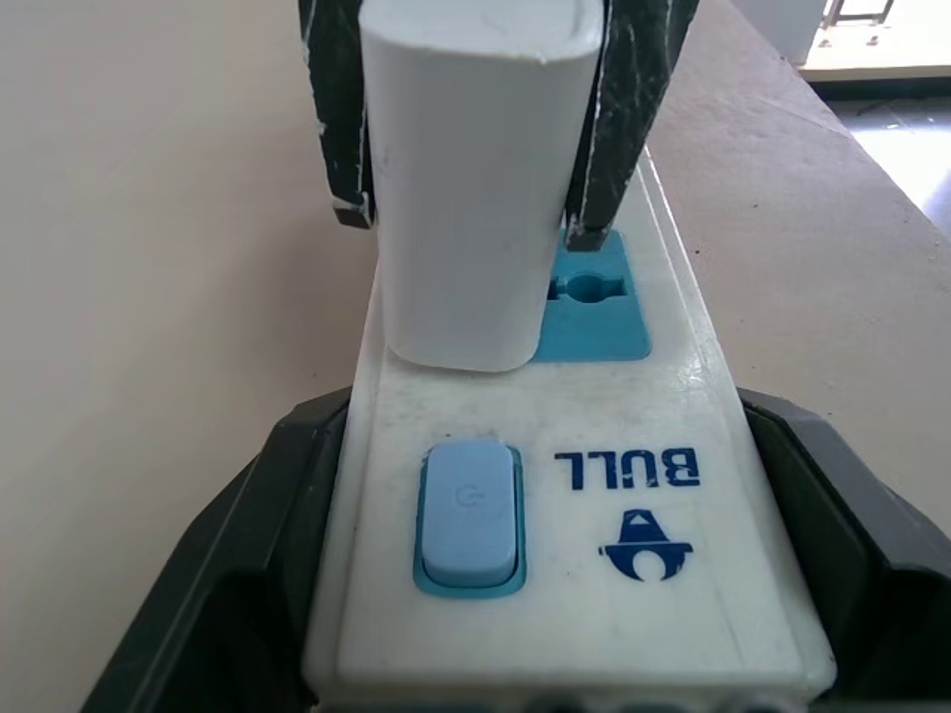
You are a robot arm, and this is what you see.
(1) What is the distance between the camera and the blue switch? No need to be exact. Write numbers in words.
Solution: seven centimetres
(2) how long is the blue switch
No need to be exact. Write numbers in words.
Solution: two centimetres
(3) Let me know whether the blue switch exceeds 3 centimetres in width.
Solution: no
